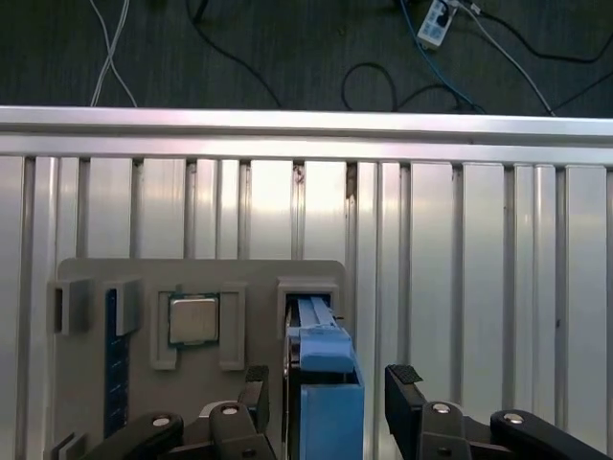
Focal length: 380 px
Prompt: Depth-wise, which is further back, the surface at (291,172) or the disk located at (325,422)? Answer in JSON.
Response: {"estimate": "surface at (291,172)"}

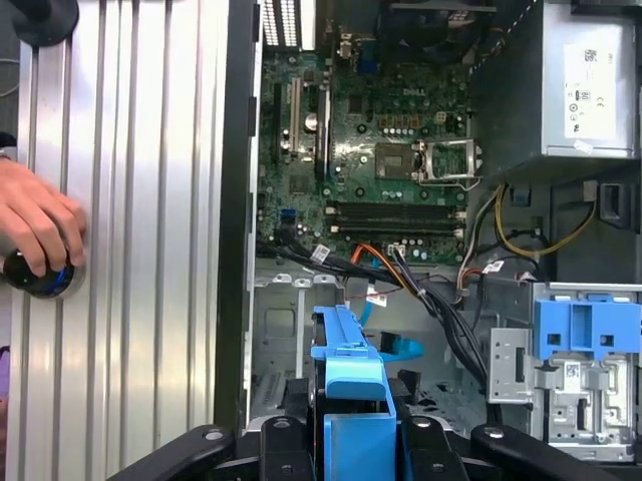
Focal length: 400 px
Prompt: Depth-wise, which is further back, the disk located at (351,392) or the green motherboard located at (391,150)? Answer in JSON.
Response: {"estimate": "green motherboard"}

